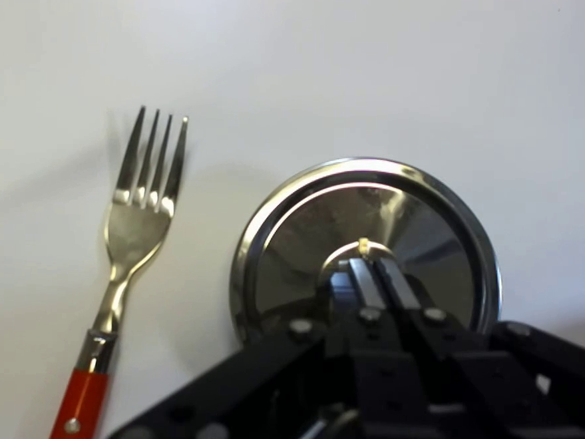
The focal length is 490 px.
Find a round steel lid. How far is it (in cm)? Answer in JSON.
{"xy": [362, 205], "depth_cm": 19.2}
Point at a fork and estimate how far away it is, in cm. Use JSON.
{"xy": [140, 212], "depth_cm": 21.2}
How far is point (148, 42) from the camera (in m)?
0.232
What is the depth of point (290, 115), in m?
0.231
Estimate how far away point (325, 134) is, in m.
0.232
